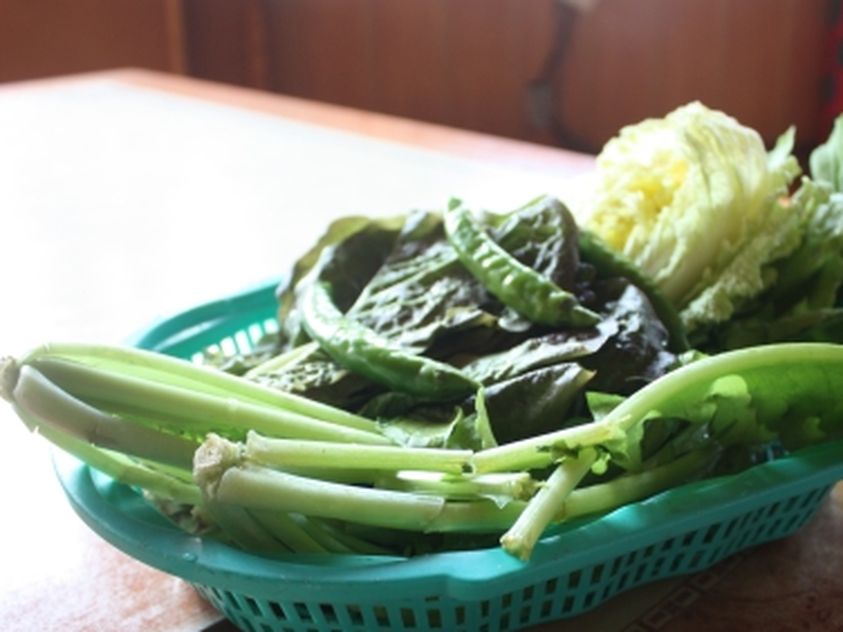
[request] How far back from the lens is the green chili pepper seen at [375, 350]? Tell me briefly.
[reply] The distance between the lens and the green chili pepper seen at [375, 350] is 22.4 inches.
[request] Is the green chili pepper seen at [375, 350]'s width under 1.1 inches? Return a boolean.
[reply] true
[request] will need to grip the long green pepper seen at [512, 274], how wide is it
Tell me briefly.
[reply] The true width of the long green pepper seen at [512, 274] is 0.6 inches.
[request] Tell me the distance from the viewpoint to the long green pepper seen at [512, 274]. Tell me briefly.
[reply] The long green pepper seen at [512, 274] lies at roughly 23.1 inches from the camera.
